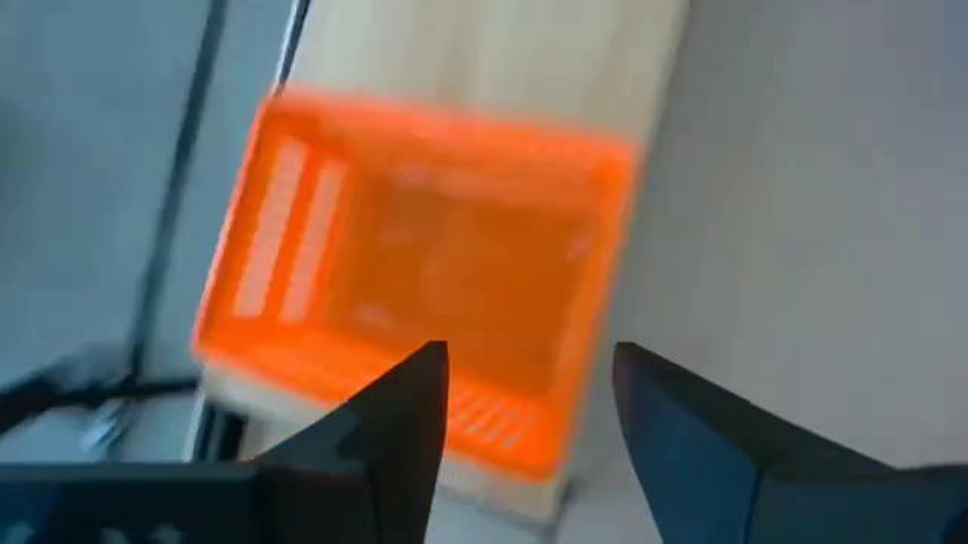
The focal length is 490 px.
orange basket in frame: Yes
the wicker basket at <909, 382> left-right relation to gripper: Can't see any wicker basket
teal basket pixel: No teal basket in view
